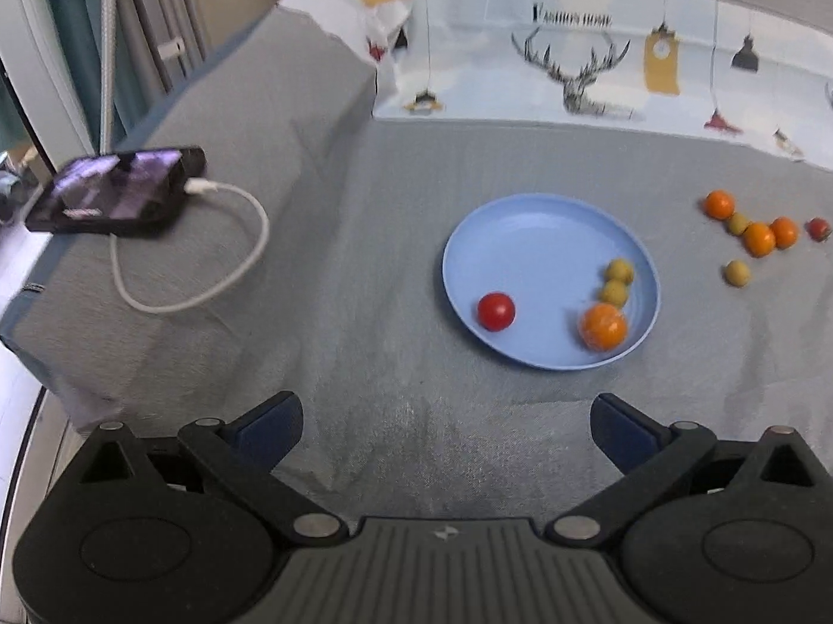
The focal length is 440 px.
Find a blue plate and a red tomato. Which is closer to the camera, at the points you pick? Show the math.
Blue plate: at (550, 225), depth ≈ 43.9 cm
Red tomato: at (497, 310), depth ≈ 35.7 cm
Depths: 35.7 < 43.9
Closer: red tomato
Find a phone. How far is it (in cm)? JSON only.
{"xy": [120, 190], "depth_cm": 23.5}
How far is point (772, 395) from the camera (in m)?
0.32
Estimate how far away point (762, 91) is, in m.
0.58
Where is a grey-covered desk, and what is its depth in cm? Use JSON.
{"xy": [367, 261], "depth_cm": 42.0}
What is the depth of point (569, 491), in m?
0.29
